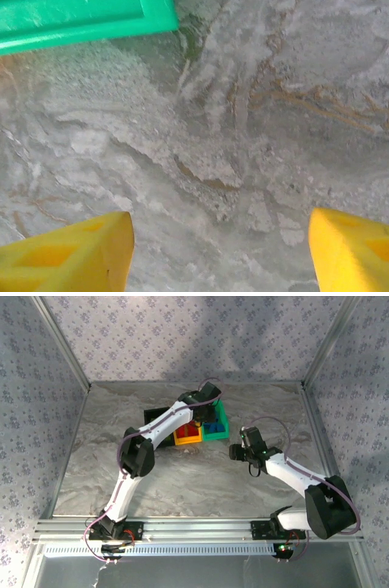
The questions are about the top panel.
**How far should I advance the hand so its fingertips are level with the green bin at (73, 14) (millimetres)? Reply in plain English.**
The approach-axis offset between the TCP and the green bin at (73, 14) is 88 mm.

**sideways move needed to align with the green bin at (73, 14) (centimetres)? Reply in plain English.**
The left/right gap between the gripper fingers and the green bin at (73, 14) measures 7.4 cm to the left.

